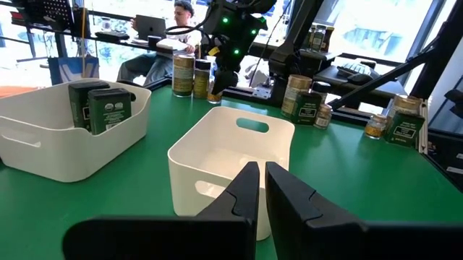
the spice jar at [375, 127] maximum length: 6.5 centimeters
